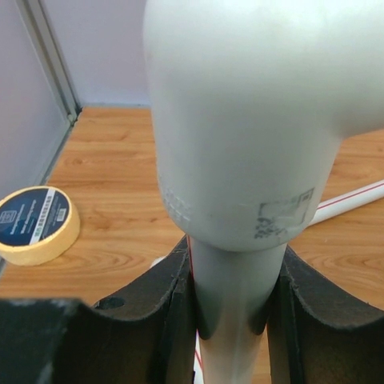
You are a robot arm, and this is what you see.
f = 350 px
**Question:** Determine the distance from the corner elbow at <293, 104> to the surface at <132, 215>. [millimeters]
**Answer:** It's about 480 millimeters.

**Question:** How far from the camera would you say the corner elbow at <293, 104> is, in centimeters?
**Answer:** About 4.8 centimeters.

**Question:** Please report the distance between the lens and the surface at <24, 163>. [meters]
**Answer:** I'd say 0.596 meters.

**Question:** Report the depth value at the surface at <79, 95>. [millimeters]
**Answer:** Roughly 718 millimeters from the viewpoint.

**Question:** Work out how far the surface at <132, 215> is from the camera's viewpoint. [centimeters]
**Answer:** It's about 51.5 centimeters away.

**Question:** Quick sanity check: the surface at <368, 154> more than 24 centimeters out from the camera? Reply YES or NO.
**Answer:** YES.

